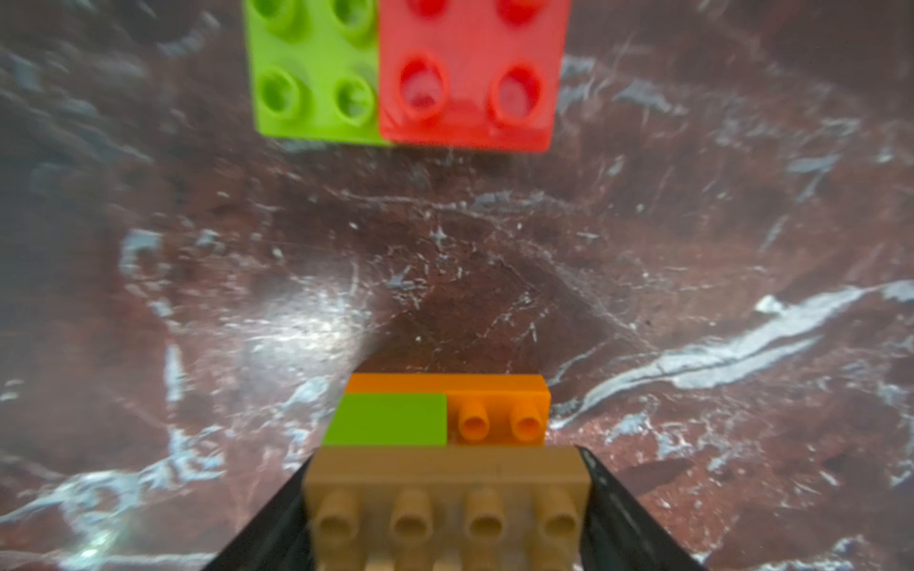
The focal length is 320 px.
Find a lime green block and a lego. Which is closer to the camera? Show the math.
Lime green block: pixel (376, 419), depth ≈ 8.8 cm
Lego: pixel (471, 56), depth ≈ 5.5 cm
Comparison: 5.5 < 8.8
Answer: lego
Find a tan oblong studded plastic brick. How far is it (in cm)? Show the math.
Pixel: (512, 496)
Edge pixels: (307, 508), (585, 508)
Size in pixels = 585 - 307 = 278 px
Actual size ≈ 6.2 cm
Depth = focal length × actual size / size in pixels = 320 × 6.2 / 278 = 7.1 cm
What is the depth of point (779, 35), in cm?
8.0
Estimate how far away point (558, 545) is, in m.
0.071
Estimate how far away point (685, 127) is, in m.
0.086
